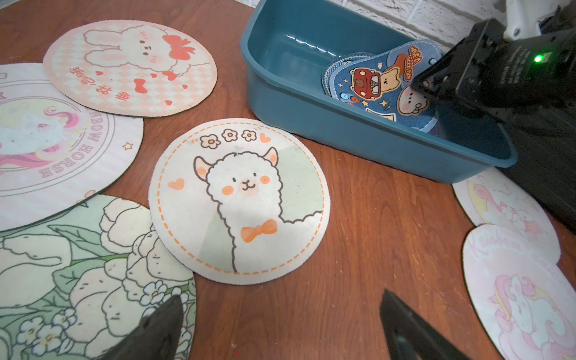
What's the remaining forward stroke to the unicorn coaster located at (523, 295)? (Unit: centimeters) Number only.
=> 9.1
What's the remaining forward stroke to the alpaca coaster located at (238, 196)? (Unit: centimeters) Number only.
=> 10.9
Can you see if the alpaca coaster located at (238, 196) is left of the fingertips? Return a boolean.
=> true
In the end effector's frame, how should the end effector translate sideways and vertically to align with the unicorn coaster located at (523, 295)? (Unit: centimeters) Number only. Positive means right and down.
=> [27.7, 12.4]
